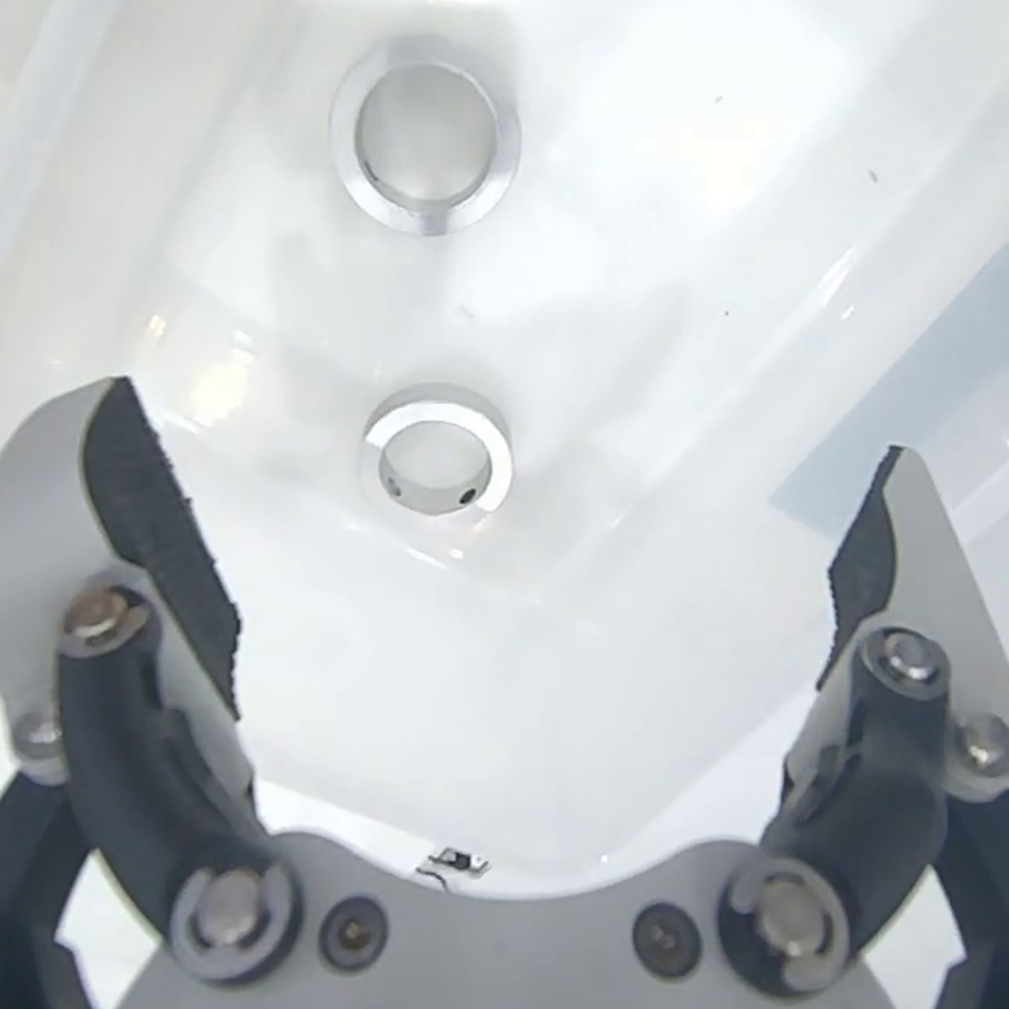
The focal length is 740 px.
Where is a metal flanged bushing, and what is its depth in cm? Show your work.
Position in the image: (467, 487)
Edge pixels: (361, 451), (512, 451)
Size in the image = 512 − 361 = 151 px
Physical size ≈ 4.7 cm
Depth = focal length × physical size ÷ size in the image = 740 × 4.7 ÷ 151 = 23.0 cm
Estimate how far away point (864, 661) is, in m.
0.081
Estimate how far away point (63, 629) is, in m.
0.075
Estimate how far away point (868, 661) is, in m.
0.081
